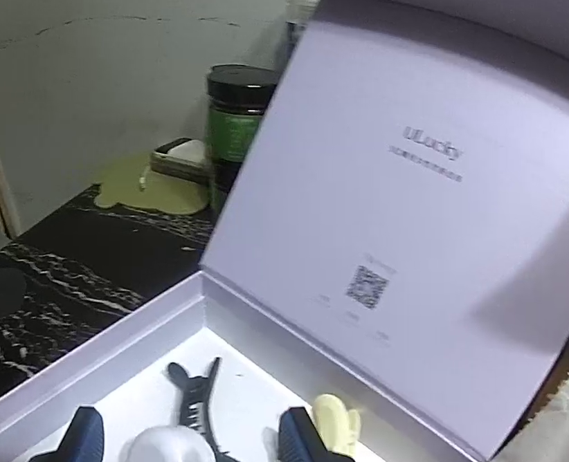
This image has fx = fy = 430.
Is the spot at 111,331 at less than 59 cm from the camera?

yes

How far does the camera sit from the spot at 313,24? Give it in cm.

27.6 cm

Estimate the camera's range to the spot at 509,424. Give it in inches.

7.3 in

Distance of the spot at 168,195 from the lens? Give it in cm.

48.1 cm

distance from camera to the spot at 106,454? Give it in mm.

221 mm

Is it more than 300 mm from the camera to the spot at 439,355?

no

